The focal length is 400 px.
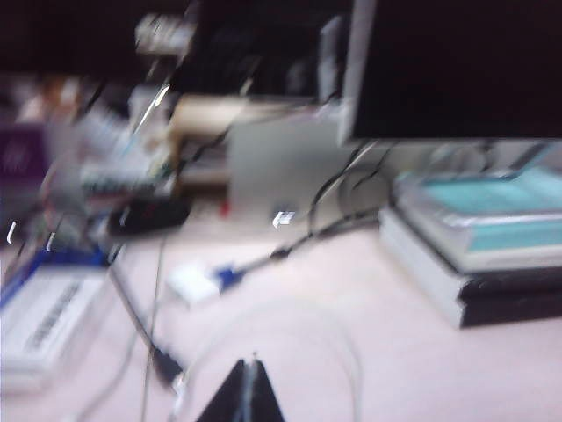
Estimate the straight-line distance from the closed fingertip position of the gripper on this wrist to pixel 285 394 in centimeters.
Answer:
28.5

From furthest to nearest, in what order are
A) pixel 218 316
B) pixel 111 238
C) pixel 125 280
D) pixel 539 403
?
pixel 111 238 → pixel 125 280 → pixel 218 316 → pixel 539 403

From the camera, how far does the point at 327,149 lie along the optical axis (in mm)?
612

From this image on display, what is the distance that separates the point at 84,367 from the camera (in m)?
0.37

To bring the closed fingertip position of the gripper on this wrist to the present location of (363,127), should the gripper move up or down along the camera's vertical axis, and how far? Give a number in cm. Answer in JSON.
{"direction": "up", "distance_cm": 12.7}

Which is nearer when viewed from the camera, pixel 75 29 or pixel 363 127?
pixel 363 127

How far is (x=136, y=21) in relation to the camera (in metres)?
0.60

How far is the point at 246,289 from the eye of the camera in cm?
48.4

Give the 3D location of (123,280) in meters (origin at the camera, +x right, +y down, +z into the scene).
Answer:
(-0.202, 0.083, 0.489)

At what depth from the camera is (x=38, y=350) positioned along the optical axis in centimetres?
35.5

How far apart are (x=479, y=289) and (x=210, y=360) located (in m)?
0.29

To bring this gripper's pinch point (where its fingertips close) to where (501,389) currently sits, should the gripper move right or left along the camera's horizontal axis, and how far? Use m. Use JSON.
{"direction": "right", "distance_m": 0.204}

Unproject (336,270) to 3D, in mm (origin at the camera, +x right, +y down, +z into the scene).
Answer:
(64, 78, 532)

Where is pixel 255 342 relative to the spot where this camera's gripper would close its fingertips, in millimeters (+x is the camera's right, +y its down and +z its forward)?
(-24, 95, 312)

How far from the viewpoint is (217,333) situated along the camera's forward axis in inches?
16.32

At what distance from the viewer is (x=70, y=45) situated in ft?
1.93

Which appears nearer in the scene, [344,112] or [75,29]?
[344,112]

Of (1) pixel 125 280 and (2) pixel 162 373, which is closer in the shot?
(2) pixel 162 373

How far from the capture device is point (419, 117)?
16.86 inches

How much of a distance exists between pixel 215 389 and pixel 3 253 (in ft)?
1.15

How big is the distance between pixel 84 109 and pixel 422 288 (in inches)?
22.21

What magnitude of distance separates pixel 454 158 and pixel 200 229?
400 millimetres

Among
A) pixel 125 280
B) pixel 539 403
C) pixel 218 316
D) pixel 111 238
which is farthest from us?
pixel 111 238

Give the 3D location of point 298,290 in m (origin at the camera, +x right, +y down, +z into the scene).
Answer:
(0.012, 0.096, 0.487)

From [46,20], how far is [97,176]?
22.8 centimetres

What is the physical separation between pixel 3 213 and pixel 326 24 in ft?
1.91

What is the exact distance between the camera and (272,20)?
691mm
